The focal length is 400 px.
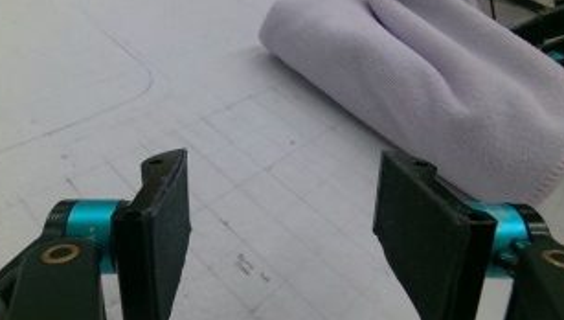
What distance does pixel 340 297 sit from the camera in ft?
0.525

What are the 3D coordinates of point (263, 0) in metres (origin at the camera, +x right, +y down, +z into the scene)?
(-0.017, -0.143, 0.360)

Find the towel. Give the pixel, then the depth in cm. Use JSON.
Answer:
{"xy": [443, 80], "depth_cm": 22.4}

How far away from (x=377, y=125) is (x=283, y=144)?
0.200ft

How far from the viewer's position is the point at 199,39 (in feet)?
0.925

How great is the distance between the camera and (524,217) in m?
0.081

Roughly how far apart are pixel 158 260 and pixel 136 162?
12.2cm

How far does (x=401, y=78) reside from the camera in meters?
0.226

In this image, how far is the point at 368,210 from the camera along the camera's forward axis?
19.9cm

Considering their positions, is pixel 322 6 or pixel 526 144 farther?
pixel 322 6

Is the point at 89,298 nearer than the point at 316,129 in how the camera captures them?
Yes

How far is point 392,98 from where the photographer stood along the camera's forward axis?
230 mm

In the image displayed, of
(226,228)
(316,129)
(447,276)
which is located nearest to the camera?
(447,276)

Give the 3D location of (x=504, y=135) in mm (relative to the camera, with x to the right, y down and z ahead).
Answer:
(109, -12, 207)

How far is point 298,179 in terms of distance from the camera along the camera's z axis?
0.203 meters

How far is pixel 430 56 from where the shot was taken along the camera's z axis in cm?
23.1

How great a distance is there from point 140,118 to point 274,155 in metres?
0.074

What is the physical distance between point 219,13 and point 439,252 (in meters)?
0.288
